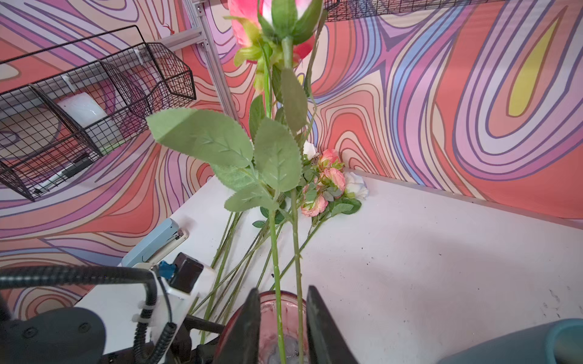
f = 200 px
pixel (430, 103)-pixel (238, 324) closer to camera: pixel (238, 324)
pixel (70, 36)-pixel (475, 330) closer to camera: pixel (475, 330)
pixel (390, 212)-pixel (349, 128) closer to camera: pixel (390, 212)
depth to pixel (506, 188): 45.2 centimetres
